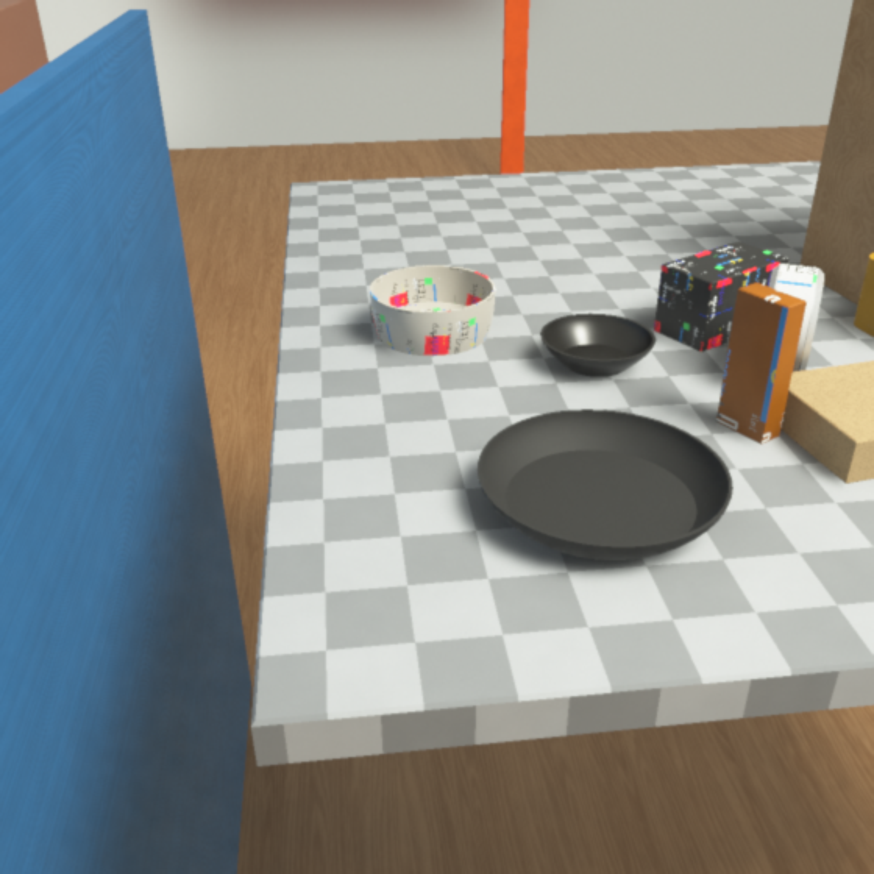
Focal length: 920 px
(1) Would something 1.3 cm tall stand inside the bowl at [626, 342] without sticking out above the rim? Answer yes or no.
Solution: Yes.
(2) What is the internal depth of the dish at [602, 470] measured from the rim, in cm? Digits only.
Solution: 2.1
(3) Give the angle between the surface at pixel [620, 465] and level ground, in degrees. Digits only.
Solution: 0
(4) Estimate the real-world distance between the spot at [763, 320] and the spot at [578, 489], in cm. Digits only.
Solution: 15.9
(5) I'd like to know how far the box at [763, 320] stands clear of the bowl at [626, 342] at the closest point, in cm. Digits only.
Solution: 7.3
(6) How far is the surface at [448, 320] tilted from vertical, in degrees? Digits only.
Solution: 2
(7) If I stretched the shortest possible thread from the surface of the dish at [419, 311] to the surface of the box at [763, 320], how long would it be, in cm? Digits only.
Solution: 19.9
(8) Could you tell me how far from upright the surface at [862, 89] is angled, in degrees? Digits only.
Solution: 0
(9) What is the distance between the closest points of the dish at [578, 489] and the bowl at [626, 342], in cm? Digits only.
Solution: 7.3
